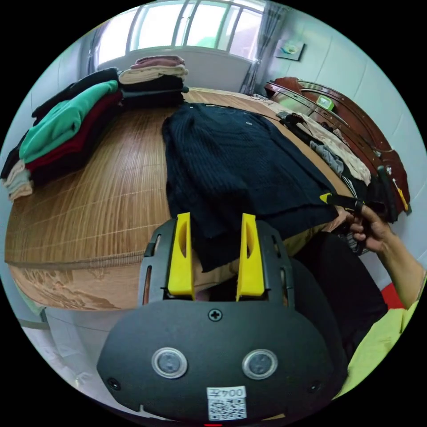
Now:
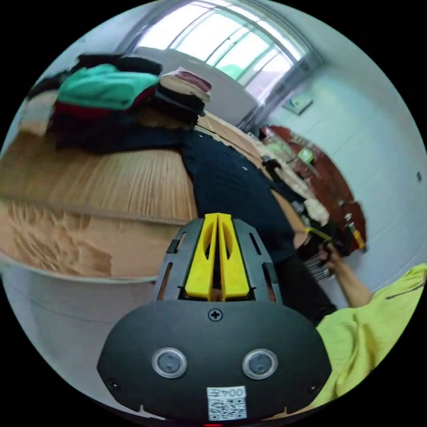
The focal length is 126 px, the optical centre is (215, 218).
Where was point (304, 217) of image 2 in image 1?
[346, 178]
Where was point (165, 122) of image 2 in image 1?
[145, 116]
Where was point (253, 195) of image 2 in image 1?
[278, 166]
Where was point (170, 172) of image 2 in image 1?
[147, 176]
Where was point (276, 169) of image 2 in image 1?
[299, 124]
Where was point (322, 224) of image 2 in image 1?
[367, 183]
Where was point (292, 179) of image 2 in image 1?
[321, 132]
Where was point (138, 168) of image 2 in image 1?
[107, 190]
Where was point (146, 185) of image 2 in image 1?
[116, 210]
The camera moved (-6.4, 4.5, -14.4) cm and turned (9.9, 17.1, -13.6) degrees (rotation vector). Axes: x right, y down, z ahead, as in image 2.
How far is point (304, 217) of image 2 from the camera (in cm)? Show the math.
In image 1: (346, 178)
Lens distortion: too large to triangulate
Estimated depth: about 92.1 cm
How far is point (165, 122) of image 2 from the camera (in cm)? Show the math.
In image 1: (145, 116)
Lens distortion: too large to triangulate
Estimated depth: about 55.4 cm
